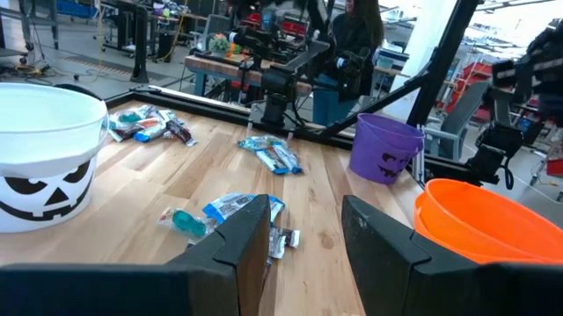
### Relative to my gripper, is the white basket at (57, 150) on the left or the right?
left

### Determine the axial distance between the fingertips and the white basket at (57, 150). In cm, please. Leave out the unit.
15.2

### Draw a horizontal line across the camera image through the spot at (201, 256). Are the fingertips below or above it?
above

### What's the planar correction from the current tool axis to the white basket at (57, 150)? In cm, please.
left: 22.0; down: 2.5

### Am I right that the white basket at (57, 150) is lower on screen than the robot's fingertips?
no

